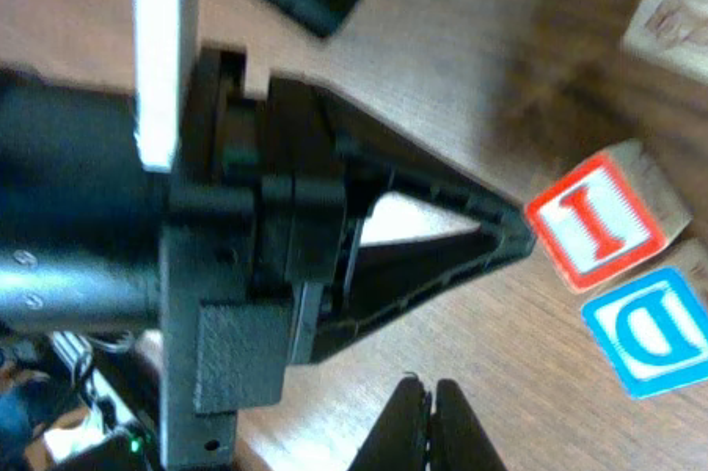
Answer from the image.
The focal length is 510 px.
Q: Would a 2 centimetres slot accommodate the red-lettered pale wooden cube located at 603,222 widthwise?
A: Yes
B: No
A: B: No
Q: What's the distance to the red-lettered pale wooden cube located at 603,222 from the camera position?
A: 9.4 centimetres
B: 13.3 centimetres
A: B: 13.3 centimetres
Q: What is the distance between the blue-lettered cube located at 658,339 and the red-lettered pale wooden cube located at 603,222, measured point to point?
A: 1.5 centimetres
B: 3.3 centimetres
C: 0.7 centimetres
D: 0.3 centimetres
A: B: 3.3 centimetres
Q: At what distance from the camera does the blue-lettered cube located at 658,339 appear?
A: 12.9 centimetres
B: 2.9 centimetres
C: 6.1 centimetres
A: A: 12.9 centimetres
